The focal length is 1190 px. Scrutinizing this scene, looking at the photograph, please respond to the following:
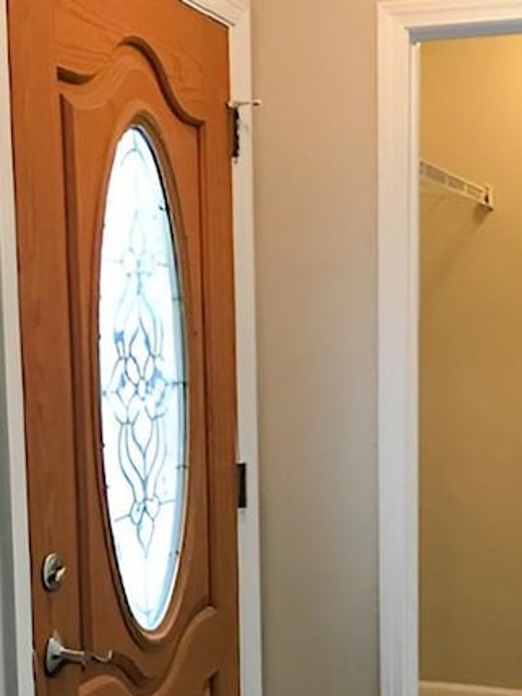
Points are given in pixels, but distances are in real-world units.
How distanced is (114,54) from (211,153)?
47cm

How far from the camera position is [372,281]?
284 centimetres

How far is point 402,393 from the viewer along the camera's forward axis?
2.82m

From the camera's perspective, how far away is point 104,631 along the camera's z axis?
7.28 ft

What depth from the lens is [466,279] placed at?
4276 mm

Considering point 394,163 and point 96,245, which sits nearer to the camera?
point 96,245

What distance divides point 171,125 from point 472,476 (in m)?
2.18

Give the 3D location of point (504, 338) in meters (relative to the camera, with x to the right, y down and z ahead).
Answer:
(0.87, -0.04, 4.23)

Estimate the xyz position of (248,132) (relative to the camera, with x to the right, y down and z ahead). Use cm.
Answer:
(-3, -51, 290)

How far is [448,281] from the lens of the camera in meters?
4.31

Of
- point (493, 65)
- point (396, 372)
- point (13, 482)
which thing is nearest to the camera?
point (13, 482)

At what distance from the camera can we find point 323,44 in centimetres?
288

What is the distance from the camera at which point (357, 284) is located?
9.35 feet

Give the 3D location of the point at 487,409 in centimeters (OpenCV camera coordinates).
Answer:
(82, 22, 426)

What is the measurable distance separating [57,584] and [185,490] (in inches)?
23.2

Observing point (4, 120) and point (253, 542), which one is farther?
point (253, 542)

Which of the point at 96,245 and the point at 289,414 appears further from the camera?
the point at 289,414

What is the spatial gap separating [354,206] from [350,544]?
31.8 inches

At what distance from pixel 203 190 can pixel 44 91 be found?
69cm

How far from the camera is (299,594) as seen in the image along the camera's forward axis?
2927mm

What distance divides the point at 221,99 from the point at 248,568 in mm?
1099

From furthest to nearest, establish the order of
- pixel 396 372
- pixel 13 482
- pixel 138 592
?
pixel 396 372 → pixel 138 592 → pixel 13 482

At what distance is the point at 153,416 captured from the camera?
8.14ft
